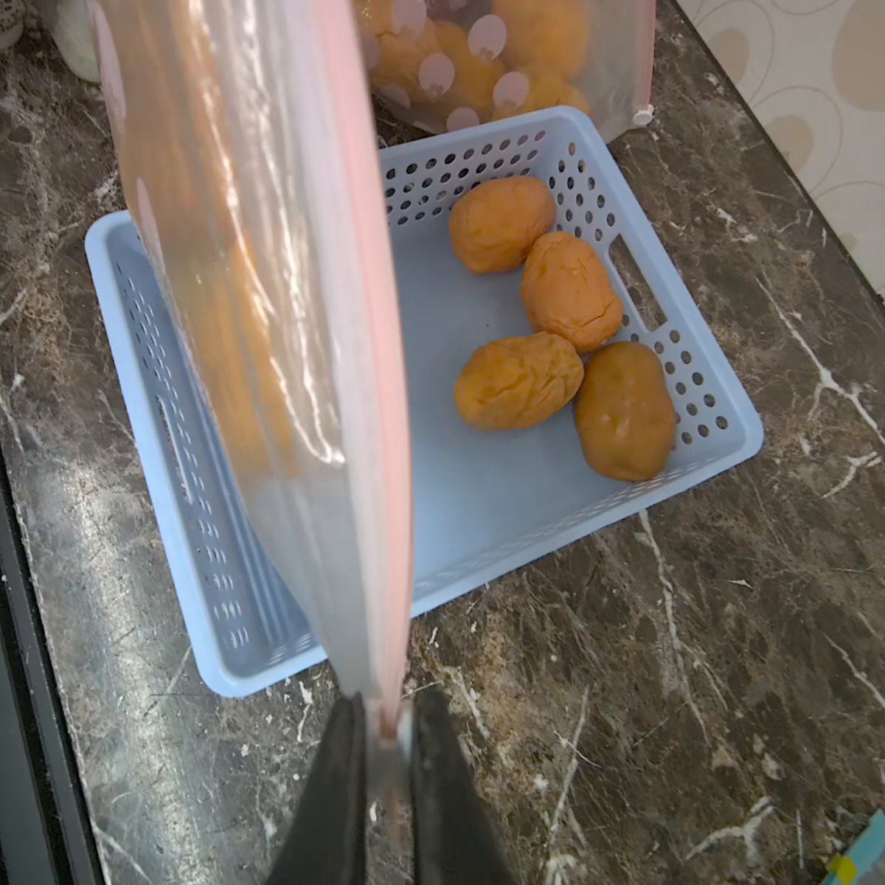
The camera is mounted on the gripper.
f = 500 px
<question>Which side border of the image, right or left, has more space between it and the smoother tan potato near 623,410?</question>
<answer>left</answer>
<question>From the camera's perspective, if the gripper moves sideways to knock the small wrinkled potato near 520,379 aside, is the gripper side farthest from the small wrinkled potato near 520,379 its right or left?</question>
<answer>left</answer>
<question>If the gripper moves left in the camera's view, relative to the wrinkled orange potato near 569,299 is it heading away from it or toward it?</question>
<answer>away from it</answer>
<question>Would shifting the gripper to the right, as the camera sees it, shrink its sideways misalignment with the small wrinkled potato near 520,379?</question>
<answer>yes</answer>
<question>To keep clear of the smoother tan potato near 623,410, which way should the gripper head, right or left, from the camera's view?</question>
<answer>left</answer>
